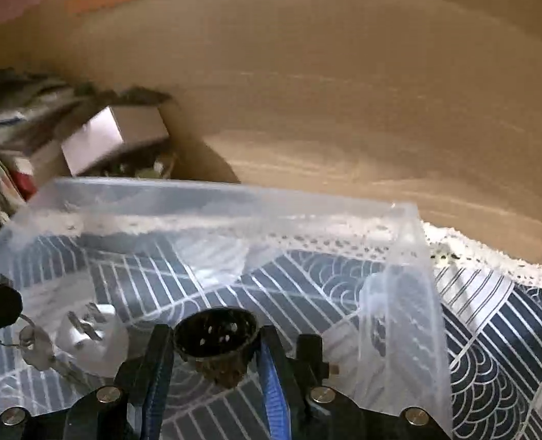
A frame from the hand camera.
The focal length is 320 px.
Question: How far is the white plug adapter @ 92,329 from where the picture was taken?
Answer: ~0.144 m.

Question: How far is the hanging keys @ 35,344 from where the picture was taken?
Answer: ~0.107 m.

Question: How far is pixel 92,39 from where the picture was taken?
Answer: ~0.234 m.

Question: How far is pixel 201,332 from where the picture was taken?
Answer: ~0.117 m.

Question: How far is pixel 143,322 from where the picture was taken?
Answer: ~0.186 m.

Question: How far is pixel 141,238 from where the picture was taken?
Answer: ~0.231 m.

